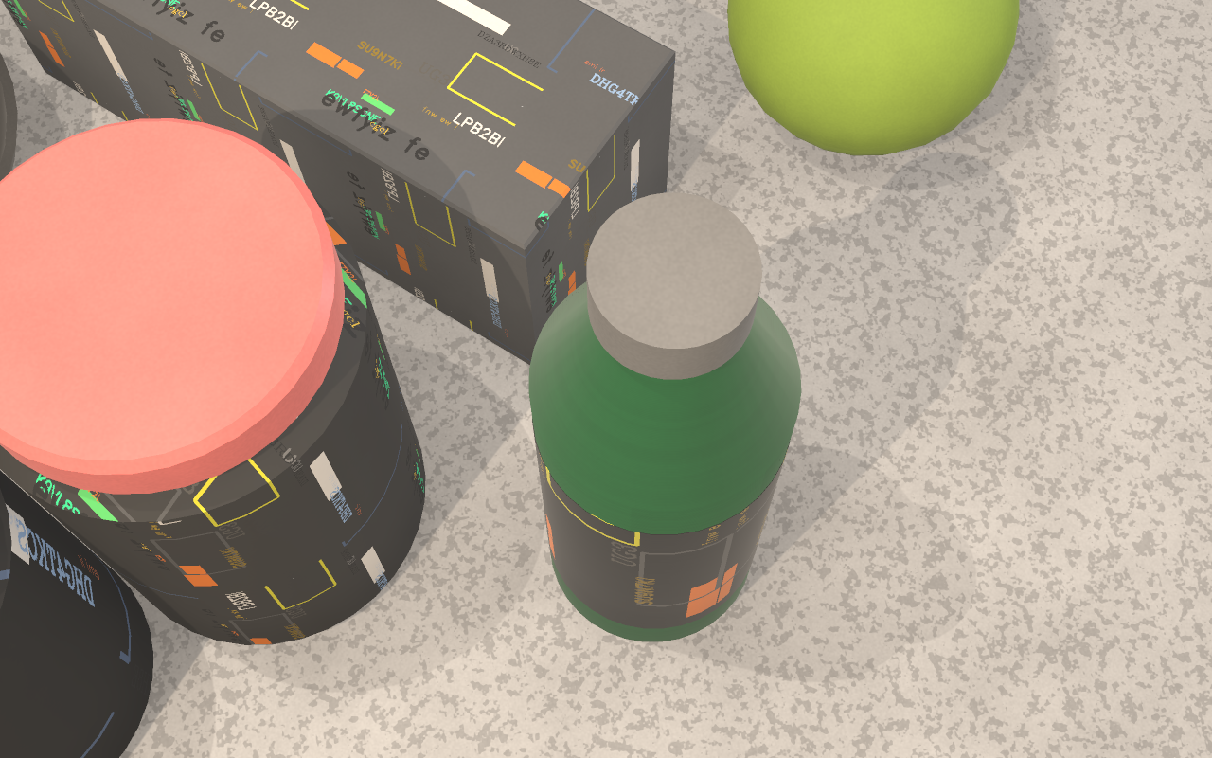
(1) The bottle near (662, 419) to the jar near (202, 380), how far?
Solution: 8.6 centimetres
(2) So how far is the spot at pixel (731, 554) from the spot at pixel (201, 290)?
Solution: 12.9 centimetres
(3) Does the bottle near (662, 419) sit beyond the 10 centimetres mark from the camera?
Solution: yes
(4) How far does the camera sit from the jar near (202, 380)?
Solution: 27.4 centimetres
(5) Given 60 centimetres, is the spot at pixel (201, 290) nearer the camera than that?
Solution: yes
(6) Let me know whether the spot at pixel (731, 554) is farther from the camera than 50 centimetres.
Solution: no
(7) checking depth order, the spot at pixel (589, 424) or the spot at pixel (884, 728) nearer the camera?
Solution: the spot at pixel (589, 424)
